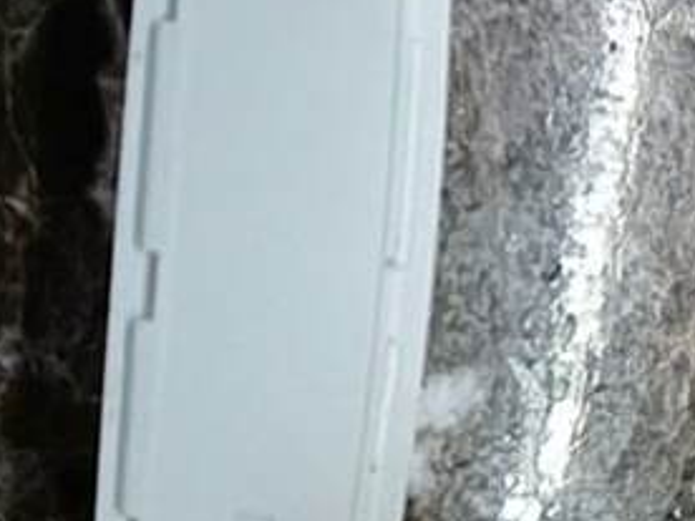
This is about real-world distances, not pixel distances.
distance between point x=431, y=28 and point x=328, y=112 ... 1.2 centimetres
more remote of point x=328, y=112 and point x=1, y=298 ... Point x=1, y=298
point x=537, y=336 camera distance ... 10.5 centimetres
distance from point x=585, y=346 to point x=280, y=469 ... 4.6 centimetres
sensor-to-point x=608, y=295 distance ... 10.6 centimetres
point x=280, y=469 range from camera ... 7.7 centimetres
